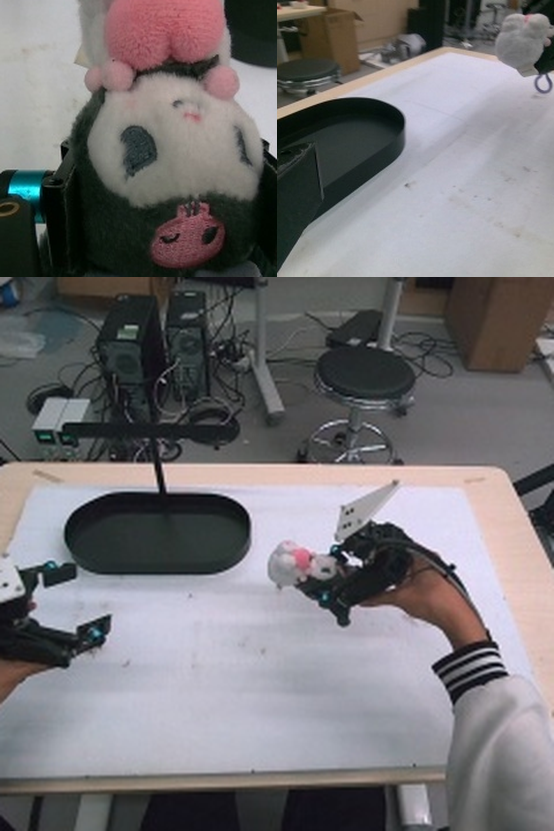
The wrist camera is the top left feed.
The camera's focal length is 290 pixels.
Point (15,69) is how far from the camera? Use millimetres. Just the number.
248
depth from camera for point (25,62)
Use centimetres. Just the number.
25.2
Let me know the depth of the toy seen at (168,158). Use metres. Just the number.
0.055
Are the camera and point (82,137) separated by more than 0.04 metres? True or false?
true
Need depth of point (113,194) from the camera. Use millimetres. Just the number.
56
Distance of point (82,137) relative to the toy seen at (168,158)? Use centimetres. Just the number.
2.1
